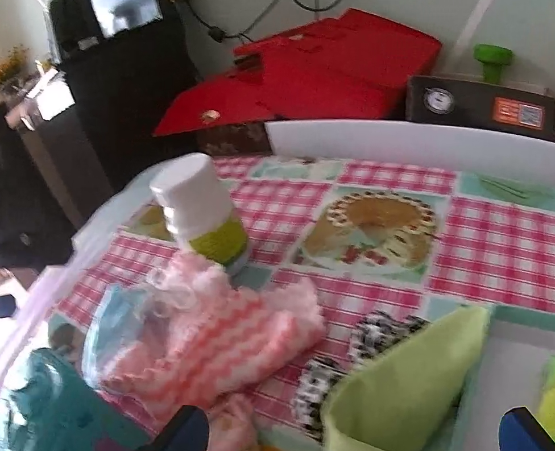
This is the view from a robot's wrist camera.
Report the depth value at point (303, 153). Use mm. Looks like 503 mm.
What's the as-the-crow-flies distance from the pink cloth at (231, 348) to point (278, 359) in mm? Just about 33 mm.
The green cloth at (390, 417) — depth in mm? Roughly 135 mm.
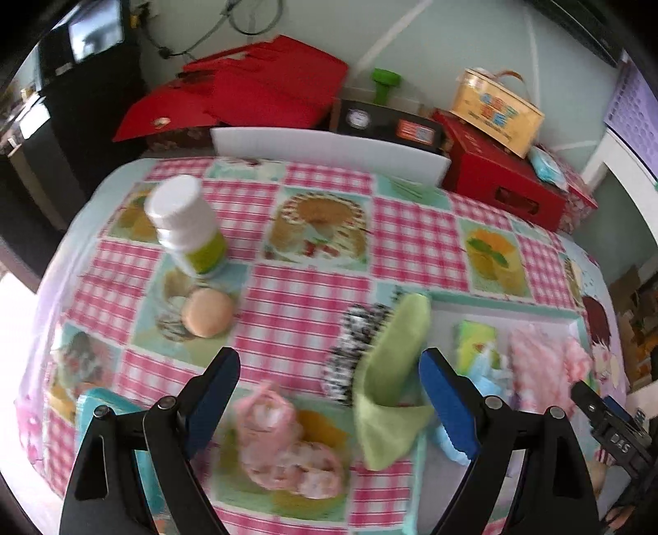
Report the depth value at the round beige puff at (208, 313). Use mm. Looks like 213 mm.
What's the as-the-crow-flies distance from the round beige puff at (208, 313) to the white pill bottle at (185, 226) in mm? Just about 81 mm.
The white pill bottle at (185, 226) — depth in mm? Roughly 179 mm.
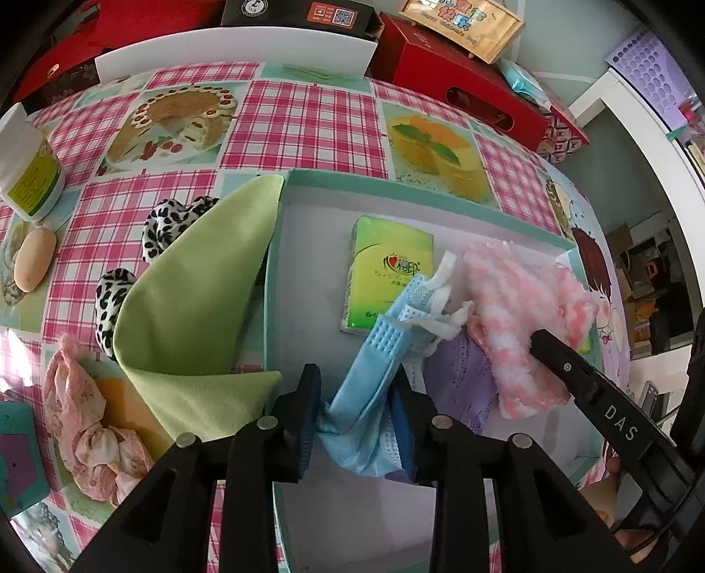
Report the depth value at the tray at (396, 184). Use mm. Looks like 150 mm.
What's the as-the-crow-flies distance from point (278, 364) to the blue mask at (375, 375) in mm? Just about 56 mm.
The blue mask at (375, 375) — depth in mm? Roughly 97 mm.
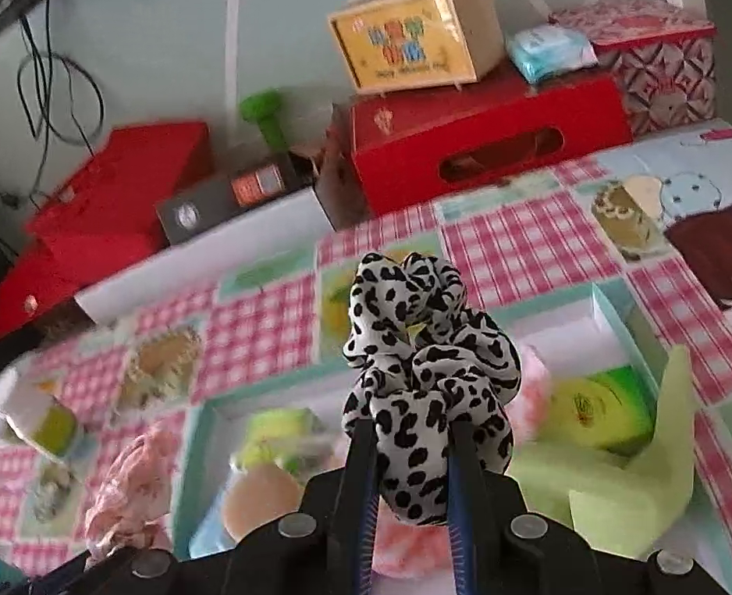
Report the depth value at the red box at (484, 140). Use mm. Looks like 518 mm.
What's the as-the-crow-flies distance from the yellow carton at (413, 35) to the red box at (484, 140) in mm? Just about 176 mm.
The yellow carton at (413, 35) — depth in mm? Roughly 548 mm.
